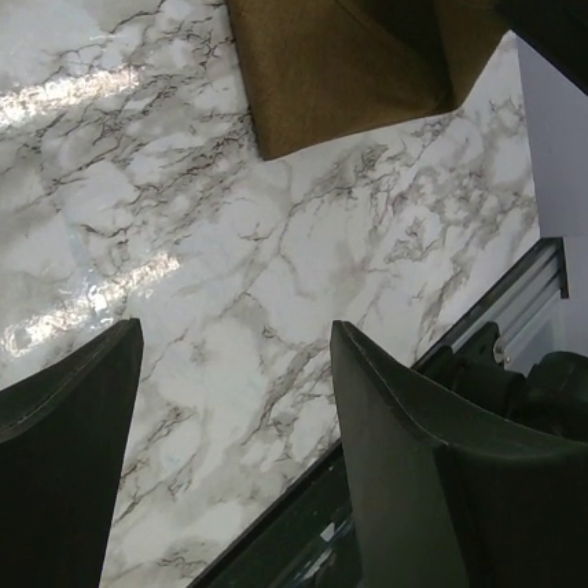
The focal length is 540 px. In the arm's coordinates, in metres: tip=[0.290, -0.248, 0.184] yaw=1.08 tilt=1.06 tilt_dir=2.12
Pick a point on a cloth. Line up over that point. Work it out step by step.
Cloth: pixel (362, 35)
Where the gripper would land: (26, 296)
Error right in the picture: about 0.257 m
Error up in the picture: about 0.195 m
Picture right, in the arm's axes = (cos(yaw), sin(yaw)) = (cos(1.08), sin(1.08)) = (0.471, 0.882)
Picture up, in the arm's axes = (-sin(yaw), cos(yaw)) = (-0.882, 0.471)
Move = error right * picture right + error up * picture up = 0.257 * (0.471, 0.882) + 0.195 * (-0.882, 0.471) = (-0.051, 0.319) m
Target = tip + move = (0.290, -0.248) + (-0.051, 0.319) = (0.239, 0.071) m
Distance to move = sqrt((-0.051)^2 + 0.319^2) = 0.323 m
Lined up to begin with (within 0.02 m)? 0.323 >= 0.02, so no
